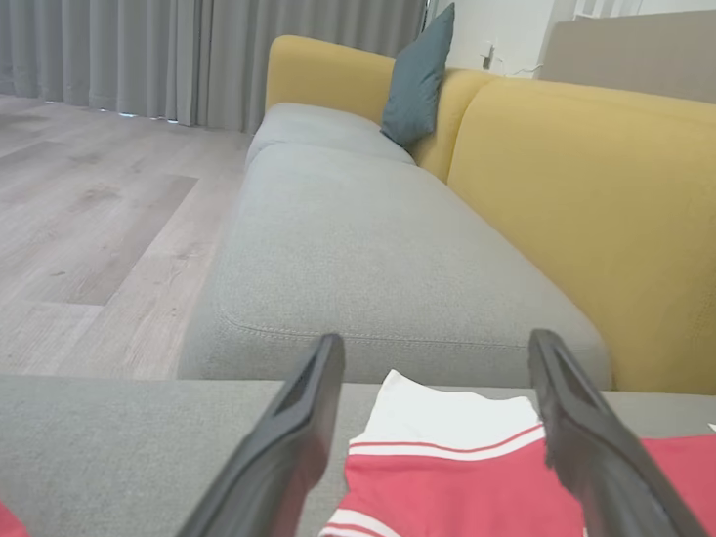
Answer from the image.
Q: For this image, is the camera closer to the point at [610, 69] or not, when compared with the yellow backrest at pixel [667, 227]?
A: no
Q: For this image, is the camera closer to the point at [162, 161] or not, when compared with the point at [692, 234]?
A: no
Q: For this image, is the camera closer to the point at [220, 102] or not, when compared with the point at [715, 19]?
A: no
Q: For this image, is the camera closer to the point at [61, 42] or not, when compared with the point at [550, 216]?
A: no
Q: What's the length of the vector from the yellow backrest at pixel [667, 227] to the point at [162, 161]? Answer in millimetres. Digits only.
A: 2315
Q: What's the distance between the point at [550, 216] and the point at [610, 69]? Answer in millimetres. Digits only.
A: 676
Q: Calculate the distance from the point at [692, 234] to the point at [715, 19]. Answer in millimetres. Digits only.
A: 689
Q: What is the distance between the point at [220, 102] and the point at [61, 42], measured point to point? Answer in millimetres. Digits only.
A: 949
